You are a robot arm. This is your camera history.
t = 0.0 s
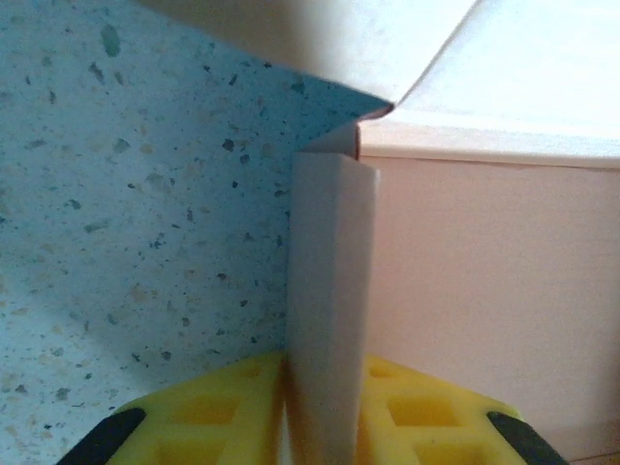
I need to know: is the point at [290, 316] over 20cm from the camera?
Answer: no
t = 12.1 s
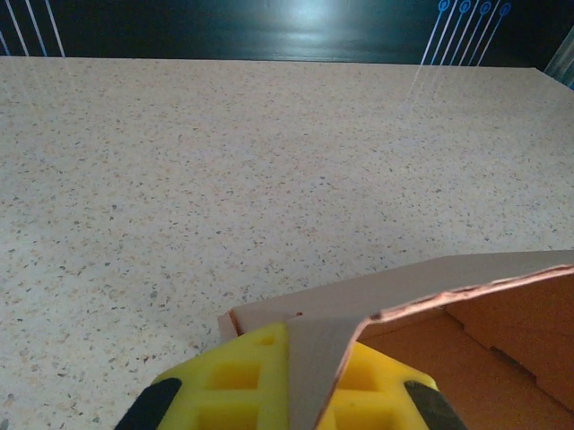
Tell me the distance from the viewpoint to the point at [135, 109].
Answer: approx. 35.1cm
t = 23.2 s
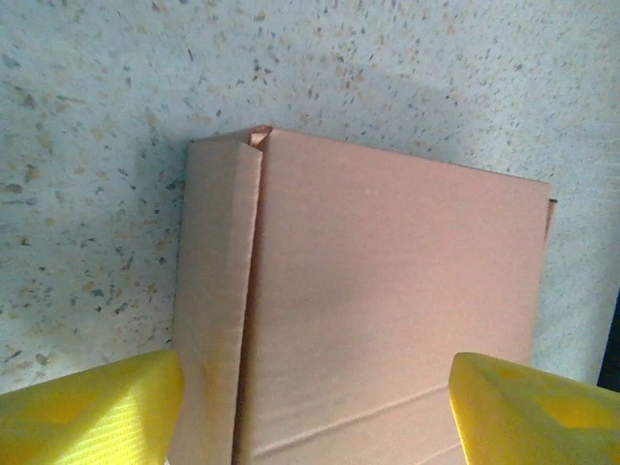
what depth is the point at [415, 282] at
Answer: approx. 12.3cm
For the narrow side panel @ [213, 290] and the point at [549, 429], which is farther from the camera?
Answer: the narrow side panel @ [213, 290]
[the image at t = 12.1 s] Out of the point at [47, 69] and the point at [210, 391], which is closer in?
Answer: the point at [210, 391]
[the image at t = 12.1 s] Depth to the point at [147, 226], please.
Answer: approx. 24.7cm
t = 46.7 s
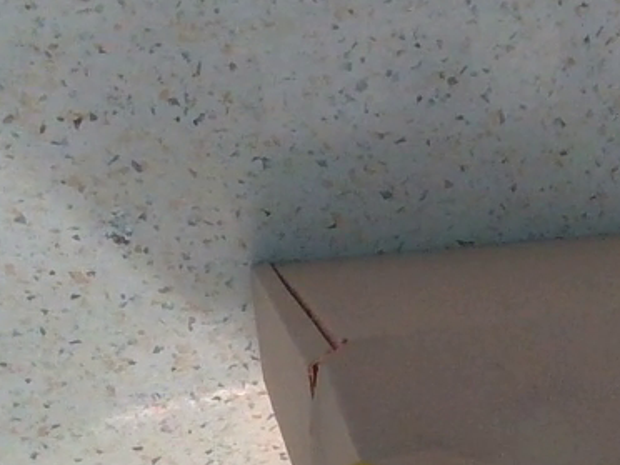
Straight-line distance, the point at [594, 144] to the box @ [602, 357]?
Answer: approx. 12.3cm
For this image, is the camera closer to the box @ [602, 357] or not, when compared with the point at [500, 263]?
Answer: yes
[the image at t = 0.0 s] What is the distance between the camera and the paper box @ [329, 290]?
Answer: approx. 6.1cm
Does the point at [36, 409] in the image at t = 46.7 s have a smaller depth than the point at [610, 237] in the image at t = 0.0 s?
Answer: no
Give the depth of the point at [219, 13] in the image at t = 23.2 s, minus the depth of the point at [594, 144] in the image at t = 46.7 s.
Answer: -10.7cm
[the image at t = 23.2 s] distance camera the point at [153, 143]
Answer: approx. 10.6cm
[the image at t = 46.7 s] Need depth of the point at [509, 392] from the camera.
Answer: approx. 10.8cm
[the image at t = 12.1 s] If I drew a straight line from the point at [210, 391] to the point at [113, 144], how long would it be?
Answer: approx. 29.8cm
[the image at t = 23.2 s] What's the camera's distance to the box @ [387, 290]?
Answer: approx. 11.5cm
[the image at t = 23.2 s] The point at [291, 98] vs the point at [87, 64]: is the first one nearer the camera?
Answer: no
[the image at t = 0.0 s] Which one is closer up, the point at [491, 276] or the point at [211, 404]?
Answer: the point at [211, 404]
